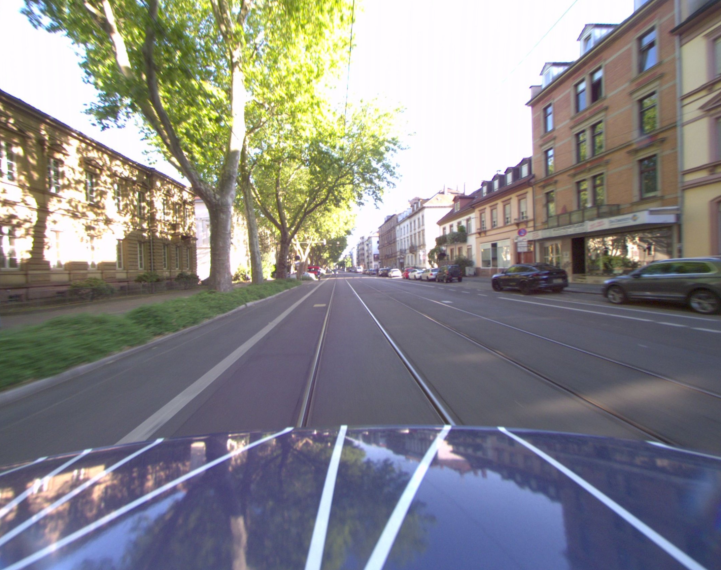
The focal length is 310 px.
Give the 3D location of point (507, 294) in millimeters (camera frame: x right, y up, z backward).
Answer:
(8732, -545, -18941)

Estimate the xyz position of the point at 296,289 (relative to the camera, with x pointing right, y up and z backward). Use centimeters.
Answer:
(-562, -37, -2618)

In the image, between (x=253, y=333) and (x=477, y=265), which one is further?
(x=477, y=265)

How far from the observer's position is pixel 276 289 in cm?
2102

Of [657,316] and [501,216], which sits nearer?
[657,316]

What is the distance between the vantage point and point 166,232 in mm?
26478

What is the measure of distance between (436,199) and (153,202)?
4403 centimetres

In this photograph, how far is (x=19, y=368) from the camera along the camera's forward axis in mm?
4032

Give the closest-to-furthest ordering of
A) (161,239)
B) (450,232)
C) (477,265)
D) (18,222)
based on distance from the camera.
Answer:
(18,222)
(161,239)
(477,265)
(450,232)

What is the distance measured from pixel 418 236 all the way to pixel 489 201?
1057 inches

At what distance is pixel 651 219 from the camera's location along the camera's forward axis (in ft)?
50.4

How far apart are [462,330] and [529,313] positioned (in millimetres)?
4212

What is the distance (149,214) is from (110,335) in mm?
23743

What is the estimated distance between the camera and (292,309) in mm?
12877

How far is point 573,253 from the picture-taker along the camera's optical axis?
2228 centimetres

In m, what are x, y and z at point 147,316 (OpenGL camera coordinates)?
(-5.54, -0.80, -7.68)

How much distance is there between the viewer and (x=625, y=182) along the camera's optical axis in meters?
18.2

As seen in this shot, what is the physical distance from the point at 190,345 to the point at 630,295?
14397 millimetres

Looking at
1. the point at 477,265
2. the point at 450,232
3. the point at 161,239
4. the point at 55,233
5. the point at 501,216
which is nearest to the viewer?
the point at 55,233

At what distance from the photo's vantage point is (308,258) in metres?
59.0

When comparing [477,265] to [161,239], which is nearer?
[161,239]

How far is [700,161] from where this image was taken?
14.6 m

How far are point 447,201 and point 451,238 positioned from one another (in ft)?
59.6
